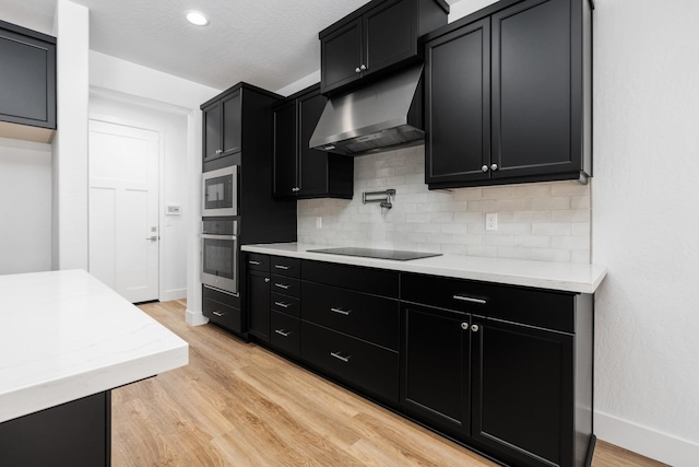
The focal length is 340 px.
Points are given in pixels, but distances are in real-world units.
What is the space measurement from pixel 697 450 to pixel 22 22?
5172 mm

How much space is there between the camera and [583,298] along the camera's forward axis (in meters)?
1.58

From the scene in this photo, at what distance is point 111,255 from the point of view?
4.64 meters

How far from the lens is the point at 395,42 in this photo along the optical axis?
230 cm

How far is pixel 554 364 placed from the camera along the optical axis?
1.48 metres

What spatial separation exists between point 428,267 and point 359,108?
1353 mm

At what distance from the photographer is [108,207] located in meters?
4.59

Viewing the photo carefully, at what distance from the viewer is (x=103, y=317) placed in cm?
86

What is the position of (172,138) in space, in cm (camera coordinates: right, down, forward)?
(-265, -142, 514)

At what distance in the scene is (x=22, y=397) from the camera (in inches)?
19.5

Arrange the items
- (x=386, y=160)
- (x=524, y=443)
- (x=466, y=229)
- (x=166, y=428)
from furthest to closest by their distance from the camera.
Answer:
(x=386, y=160)
(x=466, y=229)
(x=166, y=428)
(x=524, y=443)

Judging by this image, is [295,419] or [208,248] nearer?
[295,419]

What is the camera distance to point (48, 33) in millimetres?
2908

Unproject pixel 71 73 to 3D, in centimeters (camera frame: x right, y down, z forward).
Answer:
(-199, -114, 246)

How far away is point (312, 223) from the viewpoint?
3.71m

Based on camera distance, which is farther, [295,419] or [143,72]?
[143,72]

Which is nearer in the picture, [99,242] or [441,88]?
[441,88]

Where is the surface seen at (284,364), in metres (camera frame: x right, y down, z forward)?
(-0.54, 1.09, 2.86)

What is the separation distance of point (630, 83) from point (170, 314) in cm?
494

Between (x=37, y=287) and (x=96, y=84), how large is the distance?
2.78 metres

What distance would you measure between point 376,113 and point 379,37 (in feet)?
1.73

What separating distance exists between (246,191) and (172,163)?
247cm

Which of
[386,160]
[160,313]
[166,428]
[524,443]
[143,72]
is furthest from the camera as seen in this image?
[160,313]
